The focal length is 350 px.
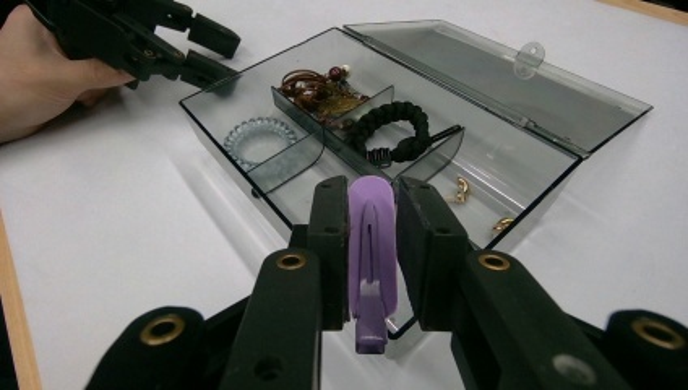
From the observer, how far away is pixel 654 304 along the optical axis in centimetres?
16.1

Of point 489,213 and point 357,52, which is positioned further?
point 357,52

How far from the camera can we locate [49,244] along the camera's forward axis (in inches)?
8.21

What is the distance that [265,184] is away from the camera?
20.9 cm

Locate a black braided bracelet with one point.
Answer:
(390, 130)

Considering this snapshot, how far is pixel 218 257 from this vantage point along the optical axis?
0.635 feet

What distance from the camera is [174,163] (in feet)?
0.794

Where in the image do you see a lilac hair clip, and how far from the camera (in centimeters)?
(374, 259), 9.0 centimeters

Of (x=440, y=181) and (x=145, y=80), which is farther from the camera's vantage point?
(x=145, y=80)

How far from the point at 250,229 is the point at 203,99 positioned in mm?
86

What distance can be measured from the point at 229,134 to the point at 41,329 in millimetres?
147

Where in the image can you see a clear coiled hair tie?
(260,134)

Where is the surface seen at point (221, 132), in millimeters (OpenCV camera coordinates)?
(-83, -42, 241)

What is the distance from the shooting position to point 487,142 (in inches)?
7.99

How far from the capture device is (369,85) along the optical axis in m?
0.253

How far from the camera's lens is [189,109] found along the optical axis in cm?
20.3

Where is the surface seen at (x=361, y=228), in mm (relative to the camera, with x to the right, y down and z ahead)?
(5, 9, 94)

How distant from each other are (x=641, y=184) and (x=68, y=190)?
14.10 inches

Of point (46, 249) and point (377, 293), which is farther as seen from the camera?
point (46, 249)

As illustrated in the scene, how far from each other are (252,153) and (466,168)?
0.138m
